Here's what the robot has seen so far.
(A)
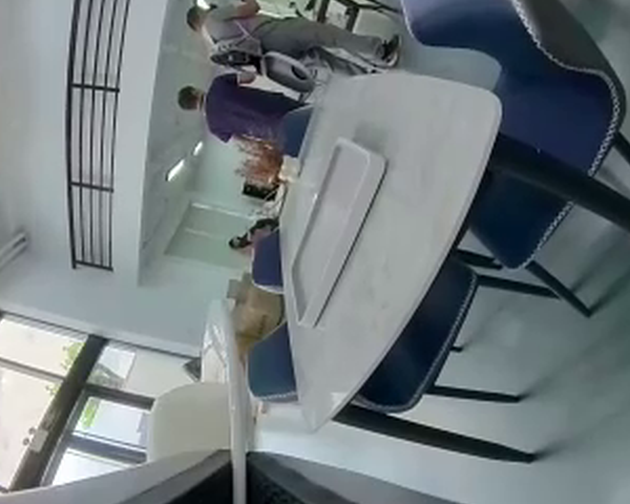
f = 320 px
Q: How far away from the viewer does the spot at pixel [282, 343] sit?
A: That's 91.4 cm.
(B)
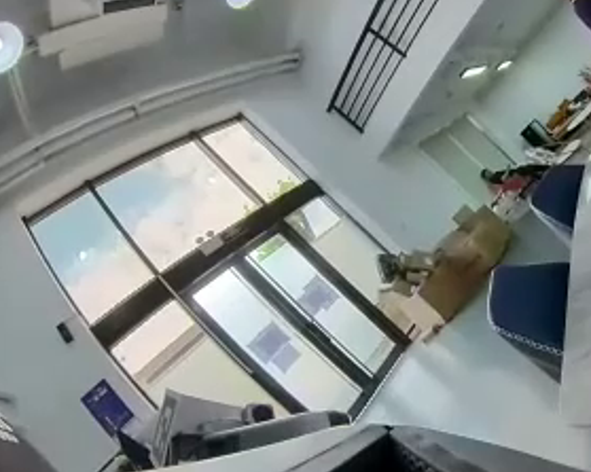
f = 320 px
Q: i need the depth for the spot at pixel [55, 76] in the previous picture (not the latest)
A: I'd estimate 322.4 cm.
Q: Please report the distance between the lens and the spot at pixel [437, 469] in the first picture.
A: About 112.6 cm from the camera.
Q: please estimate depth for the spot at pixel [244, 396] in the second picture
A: Roughly 345.4 cm.
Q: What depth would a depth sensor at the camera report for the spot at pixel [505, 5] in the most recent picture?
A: 336.1 cm, roughly.
